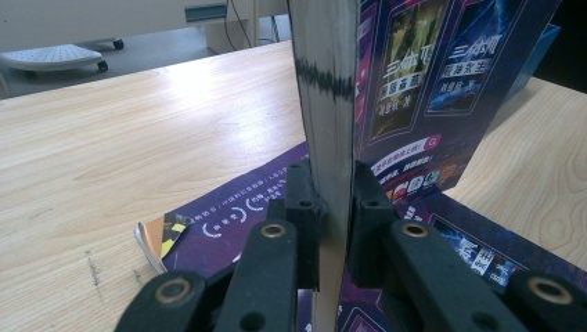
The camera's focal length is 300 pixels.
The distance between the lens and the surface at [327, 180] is 8.0 centimeters.
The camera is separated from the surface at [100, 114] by 32.3 centimeters.
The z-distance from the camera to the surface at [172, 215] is 19.0 centimeters.
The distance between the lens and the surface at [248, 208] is 20.4 centimeters.
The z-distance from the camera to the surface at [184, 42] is 203.4 centimeters.
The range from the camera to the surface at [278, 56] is 48.9 centimeters.
